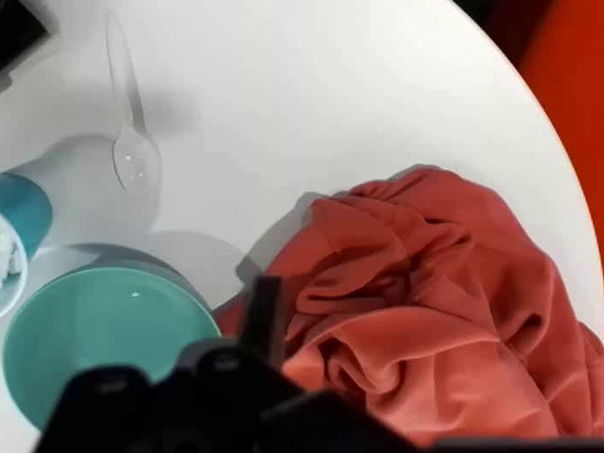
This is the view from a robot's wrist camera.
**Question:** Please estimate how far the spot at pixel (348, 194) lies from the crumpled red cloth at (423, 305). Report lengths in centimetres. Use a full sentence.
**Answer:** The vector from the spot at pixel (348, 194) to the crumpled red cloth at (423, 305) has a length of 11.8cm.

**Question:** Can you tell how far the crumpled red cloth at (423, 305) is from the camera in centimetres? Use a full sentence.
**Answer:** From where the picture was taken, the crumpled red cloth at (423, 305) is about 49.9cm away.

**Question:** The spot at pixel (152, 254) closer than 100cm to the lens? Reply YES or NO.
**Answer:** YES.

